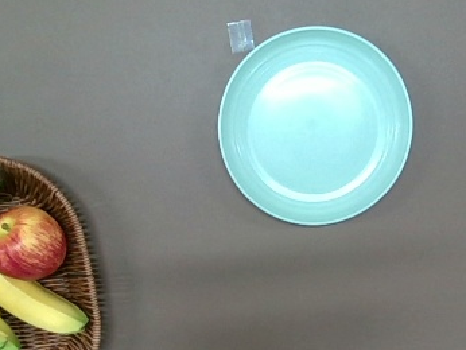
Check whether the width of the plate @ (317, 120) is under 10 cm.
no

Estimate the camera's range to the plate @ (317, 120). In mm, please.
It's 546 mm away.

